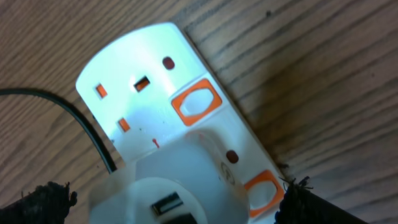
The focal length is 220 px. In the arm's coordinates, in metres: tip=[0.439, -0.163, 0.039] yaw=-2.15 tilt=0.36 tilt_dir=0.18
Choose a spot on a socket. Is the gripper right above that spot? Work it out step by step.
Socket: at (145, 108)
Spot straight below the gripper: (176, 196)
Offset right in the picture ≈ -0.022 m
Offset up in the picture ≈ 0.035 m
Picture right, in the arm's axes = (cos(yaw), sin(yaw)) = (cos(-2.15), sin(-2.15)) = (-0.547, -0.837)
Picture up, in the arm's axes = (-sin(yaw), cos(yaw)) = (0.837, -0.547)
Move = offset right × picture right + offset up × picture up = -0.022 × (-0.547, -0.837) + 0.035 × (0.837, -0.547) = (0.041, -0.001) m
New position = tip + move = (0.439, -0.163) + (0.041, -0.001) = (0.480, -0.164) m
Length of the move = √(0.041² + (-0.001)²) = 0.041 m
Lined up (within 0.02 m)? 0.041 ≥ 0.02, so no
